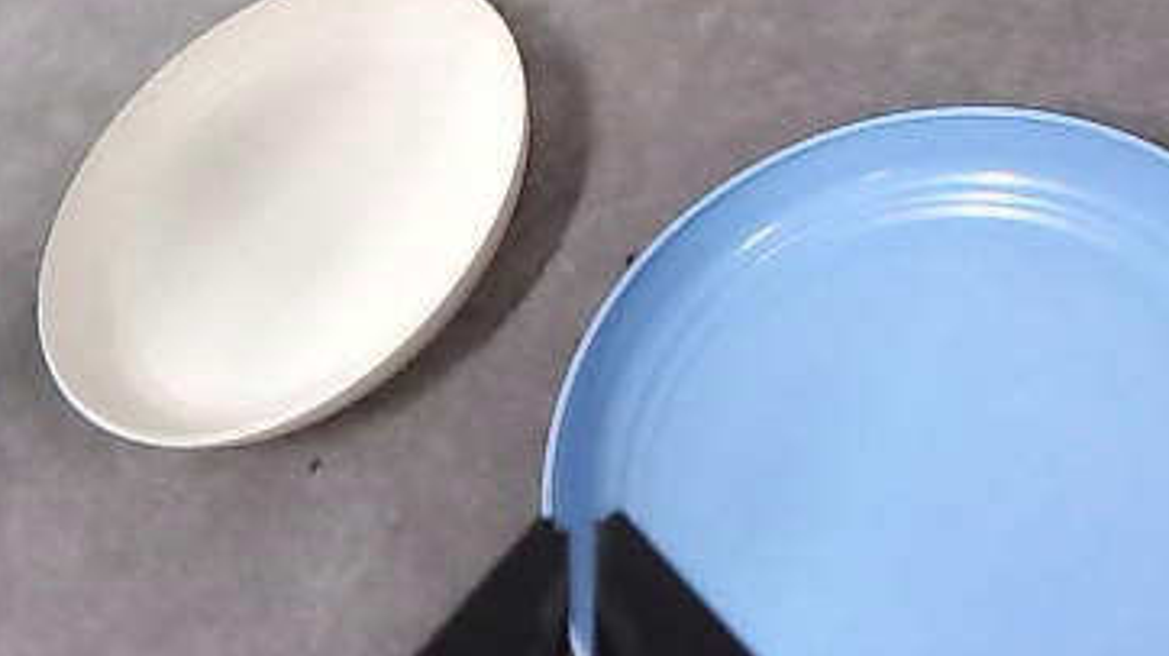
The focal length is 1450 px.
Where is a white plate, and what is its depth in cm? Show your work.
Pixel: (285, 211)
Opposite edges: (84, 414), (491, 7)
Apparent size = √((491 - 84)² + (414 - 7)²) = 576 px
Physical size ≈ 19.6 cm
Distance from the camera = focal length · physical size / apparent size = 1450 · 19.6 / 576 = 49.3 cm
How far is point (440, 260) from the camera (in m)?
0.477
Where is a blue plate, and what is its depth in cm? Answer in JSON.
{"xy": [976, 405], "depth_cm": 38.0}
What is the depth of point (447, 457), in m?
0.448
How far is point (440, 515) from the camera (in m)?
0.438
